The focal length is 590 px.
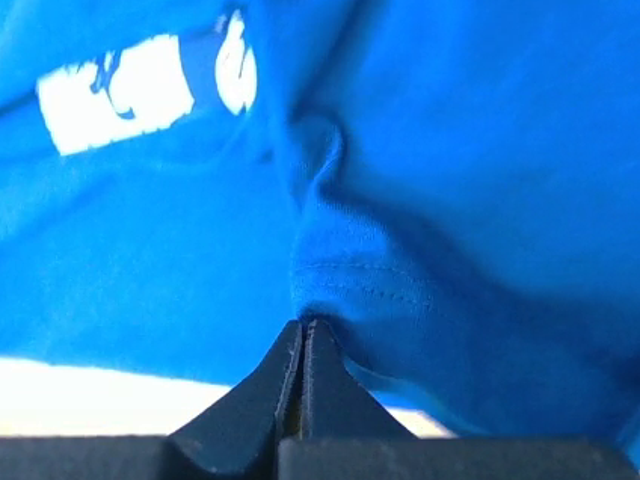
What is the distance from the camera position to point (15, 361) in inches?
13.02

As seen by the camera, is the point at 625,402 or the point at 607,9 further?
the point at 625,402

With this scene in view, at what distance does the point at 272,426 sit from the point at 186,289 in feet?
0.467

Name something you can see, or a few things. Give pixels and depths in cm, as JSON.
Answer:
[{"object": "navy shirt", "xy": [341, 269], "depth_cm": 15.1}]

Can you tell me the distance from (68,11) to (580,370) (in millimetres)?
180

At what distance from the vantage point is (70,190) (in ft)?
0.753

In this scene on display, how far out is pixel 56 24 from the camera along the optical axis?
0.625ft

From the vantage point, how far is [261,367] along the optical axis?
0.110 metres

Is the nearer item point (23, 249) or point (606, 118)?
point (606, 118)

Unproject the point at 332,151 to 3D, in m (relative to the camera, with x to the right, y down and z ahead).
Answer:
(0.003, -0.023, 0.156)

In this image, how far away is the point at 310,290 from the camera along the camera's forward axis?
0.502 ft

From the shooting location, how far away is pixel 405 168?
149mm

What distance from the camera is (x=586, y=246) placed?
0.133 meters

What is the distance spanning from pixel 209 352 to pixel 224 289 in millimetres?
30

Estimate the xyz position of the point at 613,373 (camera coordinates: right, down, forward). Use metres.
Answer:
(0.071, 0.032, 0.140)

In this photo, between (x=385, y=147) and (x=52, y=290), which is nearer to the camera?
(x=385, y=147)

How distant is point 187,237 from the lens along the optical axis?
20.8 cm

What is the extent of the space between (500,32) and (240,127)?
0.078 meters
